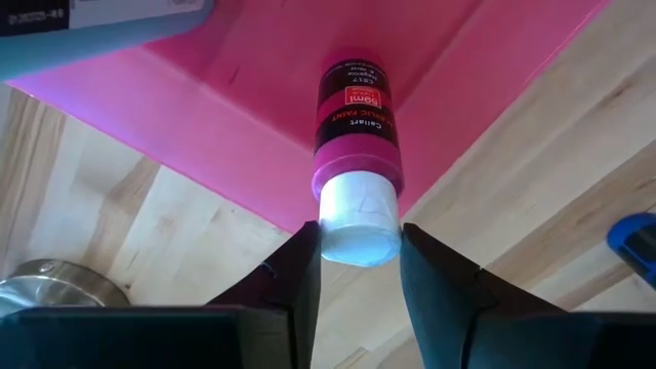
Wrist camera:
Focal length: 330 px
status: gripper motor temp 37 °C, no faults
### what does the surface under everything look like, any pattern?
It has a wood-grain pattern with light and darker brown streaks.

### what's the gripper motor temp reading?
The gripper motor is reading 37 °C.

### For this image, determine the depth of the spot at pixel (274, 156).
That's 17.3 cm.

### Let me check the distance from the tiny magenta bottle at (355, 122) to the spot at pixel (264, 141).
The distance is about 7.5 cm.

### Which one is deeper in the image, the spot at pixel (410, 75) or the spot at pixel (286, 269)?
I'd go with the spot at pixel (410, 75).

### I want to know how far the tiny magenta bottle at (355, 122) is from the camera.
11.9 cm from the camera.

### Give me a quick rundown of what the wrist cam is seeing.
Two dark gripper fingers are at the white cap of a small magenta acrylic paint bottle, with a bright pink object behind it. Around the edges there's part of a light blue item with a label at top left, a shiny metal object at lower left and a blue and black item on the right. It's all over a wood-grain surface.

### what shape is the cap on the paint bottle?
The cap is round, roughly a short cylinder.

